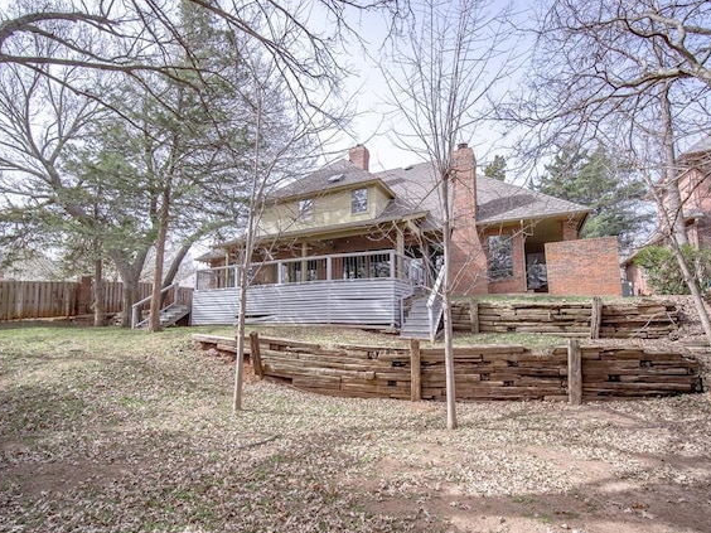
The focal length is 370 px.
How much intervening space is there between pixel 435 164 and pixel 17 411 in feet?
22.4

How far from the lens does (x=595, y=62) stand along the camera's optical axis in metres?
4.87

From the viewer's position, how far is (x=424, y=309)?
10.2 metres

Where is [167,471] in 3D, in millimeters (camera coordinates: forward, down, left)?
(3731, 2075, 1908)

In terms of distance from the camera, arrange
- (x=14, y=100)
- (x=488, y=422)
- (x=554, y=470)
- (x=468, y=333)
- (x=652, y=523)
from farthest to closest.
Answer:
(x=14, y=100), (x=468, y=333), (x=488, y=422), (x=554, y=470), (x=652, y=523)

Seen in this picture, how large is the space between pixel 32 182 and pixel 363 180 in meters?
11.9

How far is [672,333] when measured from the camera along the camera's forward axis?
26.0 ft

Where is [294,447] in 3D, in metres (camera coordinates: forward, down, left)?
(4.40, 2.14, 0.73)

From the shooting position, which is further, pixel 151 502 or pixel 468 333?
pixel 468 333

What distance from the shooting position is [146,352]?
8.22m

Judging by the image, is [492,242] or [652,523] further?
[492,242]

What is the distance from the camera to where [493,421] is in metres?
5.23

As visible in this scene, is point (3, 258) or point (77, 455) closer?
point (77, 455)

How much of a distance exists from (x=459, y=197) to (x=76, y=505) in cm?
1376

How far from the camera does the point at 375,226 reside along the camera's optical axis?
44.9 ft

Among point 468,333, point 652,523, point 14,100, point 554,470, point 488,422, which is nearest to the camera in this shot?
point 652,523

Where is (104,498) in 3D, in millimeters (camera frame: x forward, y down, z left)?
(3246, 2047, 2224)

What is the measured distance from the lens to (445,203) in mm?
5095

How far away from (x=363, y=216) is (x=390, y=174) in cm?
557

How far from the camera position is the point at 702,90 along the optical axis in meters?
4.56

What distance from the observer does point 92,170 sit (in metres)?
10.8

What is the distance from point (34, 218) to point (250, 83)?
11.1 m

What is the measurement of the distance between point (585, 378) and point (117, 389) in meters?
7.55
